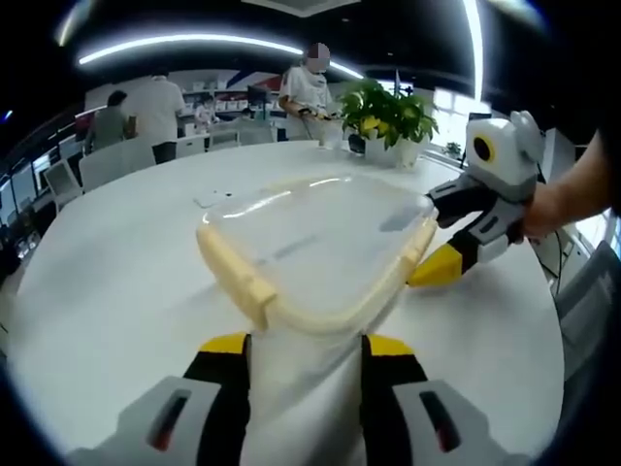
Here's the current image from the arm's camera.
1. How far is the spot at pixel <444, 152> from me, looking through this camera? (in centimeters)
About 342.0cm.
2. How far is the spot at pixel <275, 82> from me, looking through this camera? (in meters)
About 4.598m.
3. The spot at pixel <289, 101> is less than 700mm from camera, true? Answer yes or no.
No.
